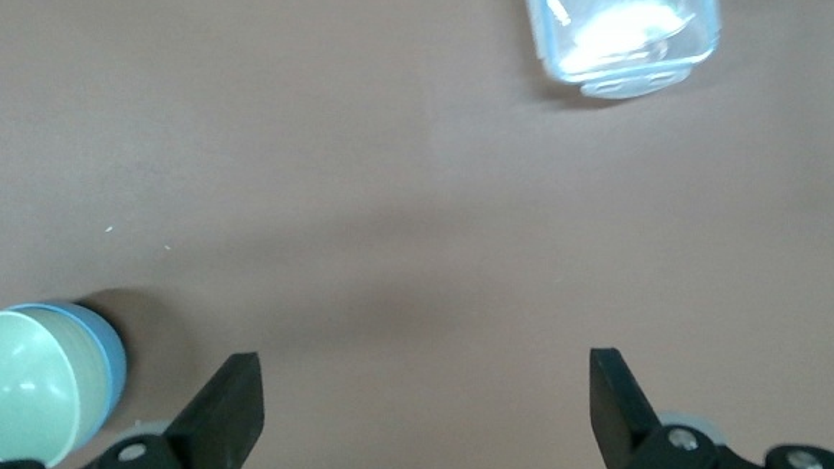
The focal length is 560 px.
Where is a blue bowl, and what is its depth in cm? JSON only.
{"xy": [112, 354], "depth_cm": 47.3}
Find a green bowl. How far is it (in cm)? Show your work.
Location: (30, 399)
Edge pixels: (55, 312), (55, 463)
Size in pixels = 463 - 312 = 151 px
Real size: about 12.4 cm
Depth = focal length * real size / size in pixels = 560 * 12.4 / 151 = 46.0 cm
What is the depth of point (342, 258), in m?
0.509
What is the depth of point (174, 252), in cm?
51.6
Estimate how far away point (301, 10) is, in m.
0.504
